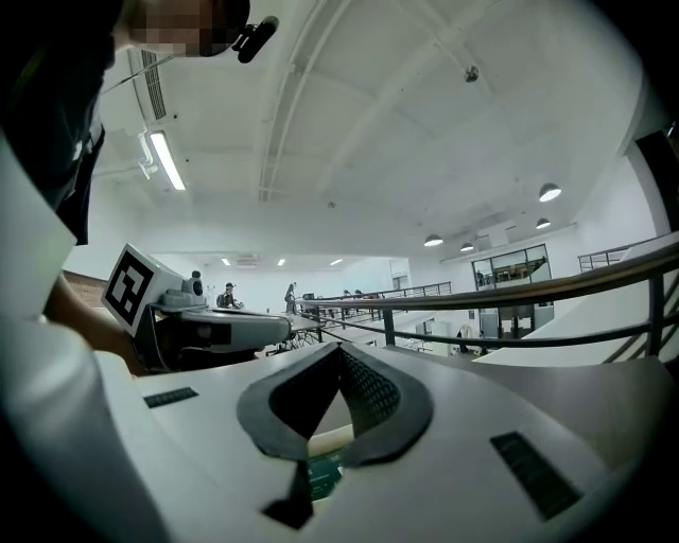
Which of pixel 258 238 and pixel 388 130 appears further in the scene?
pixel 258 238

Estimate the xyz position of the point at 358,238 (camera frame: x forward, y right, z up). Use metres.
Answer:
(4.439, 0.506, 0.774)

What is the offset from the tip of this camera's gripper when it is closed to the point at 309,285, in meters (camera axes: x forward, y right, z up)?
(6.152, -1.210, -0.746)

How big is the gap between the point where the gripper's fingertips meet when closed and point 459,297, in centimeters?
79.8

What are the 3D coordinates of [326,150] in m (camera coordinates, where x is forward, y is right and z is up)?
(2.612, -0.256, 2.157)

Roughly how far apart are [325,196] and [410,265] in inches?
145.94

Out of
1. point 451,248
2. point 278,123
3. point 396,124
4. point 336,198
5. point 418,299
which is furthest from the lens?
point 451,248

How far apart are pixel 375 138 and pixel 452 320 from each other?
7.83m

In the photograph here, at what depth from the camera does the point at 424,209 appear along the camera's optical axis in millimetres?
4753

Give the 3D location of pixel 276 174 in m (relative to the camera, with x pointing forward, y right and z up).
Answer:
(2.999, -1.343, 1.928)

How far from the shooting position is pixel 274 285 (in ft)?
20.76

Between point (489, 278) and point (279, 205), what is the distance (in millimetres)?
8185

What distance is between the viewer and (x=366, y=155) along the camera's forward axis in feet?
9.18

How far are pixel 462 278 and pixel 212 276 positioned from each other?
1073.6 cm

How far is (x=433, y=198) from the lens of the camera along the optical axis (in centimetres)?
420.1

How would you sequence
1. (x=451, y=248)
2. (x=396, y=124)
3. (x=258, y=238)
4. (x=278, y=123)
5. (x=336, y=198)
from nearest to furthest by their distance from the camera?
(x=278, y=123)
(x=396, y=124)
(x=258, y=238)
(x=336, y=198)
(x=451, y=248)

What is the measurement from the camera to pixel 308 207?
396.1 centimetres

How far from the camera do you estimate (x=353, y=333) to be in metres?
3.91

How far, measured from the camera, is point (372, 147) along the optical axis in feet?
8.59

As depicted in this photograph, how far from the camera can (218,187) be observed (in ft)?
9.35

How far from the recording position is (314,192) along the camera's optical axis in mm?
3817

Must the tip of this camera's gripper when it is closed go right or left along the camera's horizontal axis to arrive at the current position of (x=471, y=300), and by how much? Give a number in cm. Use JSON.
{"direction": "right", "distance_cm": 60.0}

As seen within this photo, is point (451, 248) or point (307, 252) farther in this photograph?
point (451, 248)

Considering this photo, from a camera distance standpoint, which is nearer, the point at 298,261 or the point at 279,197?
the point at 279,197

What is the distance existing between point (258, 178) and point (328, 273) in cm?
434.6

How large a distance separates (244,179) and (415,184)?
4.02 meters

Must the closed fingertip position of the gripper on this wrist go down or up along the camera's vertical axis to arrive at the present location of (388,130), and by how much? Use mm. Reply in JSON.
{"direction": "up", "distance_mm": 2385}
